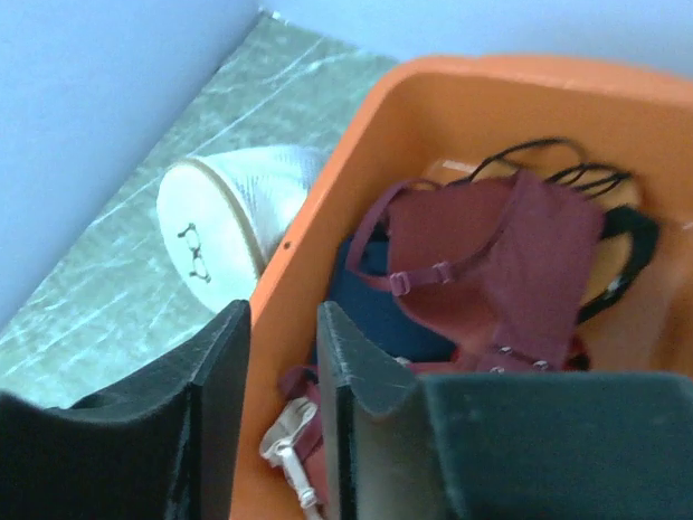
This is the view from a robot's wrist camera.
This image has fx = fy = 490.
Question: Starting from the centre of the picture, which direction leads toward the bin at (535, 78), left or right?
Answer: right

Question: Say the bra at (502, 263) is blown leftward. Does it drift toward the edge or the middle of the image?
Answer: the middle

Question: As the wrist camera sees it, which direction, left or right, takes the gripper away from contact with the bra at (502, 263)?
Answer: left

